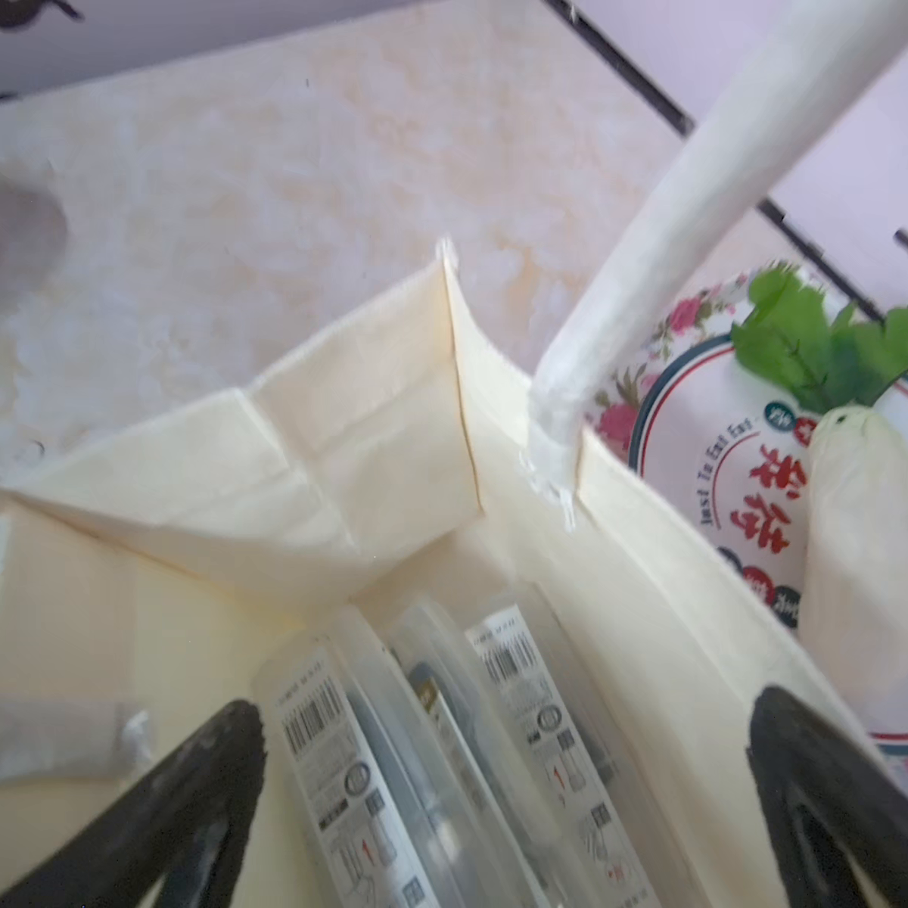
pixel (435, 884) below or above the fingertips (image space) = below
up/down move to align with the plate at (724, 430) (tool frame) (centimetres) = down 3.5
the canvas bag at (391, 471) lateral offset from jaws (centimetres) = left 4.1
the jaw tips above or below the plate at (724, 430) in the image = below
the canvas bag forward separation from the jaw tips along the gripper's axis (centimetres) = 9.0
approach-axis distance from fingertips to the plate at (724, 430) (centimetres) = 19.3
